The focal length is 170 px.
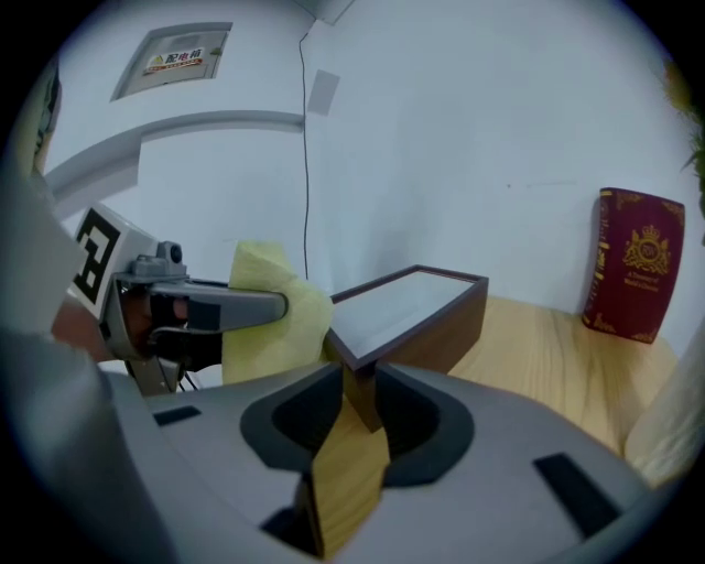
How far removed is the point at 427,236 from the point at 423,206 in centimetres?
7.8

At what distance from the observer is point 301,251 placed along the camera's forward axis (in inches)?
26.84

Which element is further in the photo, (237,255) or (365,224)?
(365,224)

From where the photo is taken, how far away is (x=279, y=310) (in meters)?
0.13

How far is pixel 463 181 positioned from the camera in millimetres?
294

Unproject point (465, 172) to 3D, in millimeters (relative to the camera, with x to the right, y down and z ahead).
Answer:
(234, -231, 284)

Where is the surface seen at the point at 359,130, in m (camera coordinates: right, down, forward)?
(0.010, -0.526, 0.470)

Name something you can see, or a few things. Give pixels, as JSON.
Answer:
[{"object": "box", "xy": [410, 302]}]

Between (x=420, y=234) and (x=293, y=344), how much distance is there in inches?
15.96

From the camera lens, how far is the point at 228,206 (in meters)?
0.48

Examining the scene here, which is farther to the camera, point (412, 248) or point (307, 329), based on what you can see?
point (412, 248)

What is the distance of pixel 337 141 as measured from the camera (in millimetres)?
569

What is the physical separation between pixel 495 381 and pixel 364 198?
0.59 metres

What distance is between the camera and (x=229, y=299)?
98mm

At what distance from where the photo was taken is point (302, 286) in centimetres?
14.7

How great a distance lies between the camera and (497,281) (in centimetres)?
29.3

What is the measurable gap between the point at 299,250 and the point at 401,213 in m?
0.44

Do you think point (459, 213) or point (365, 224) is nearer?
point (459, 213)
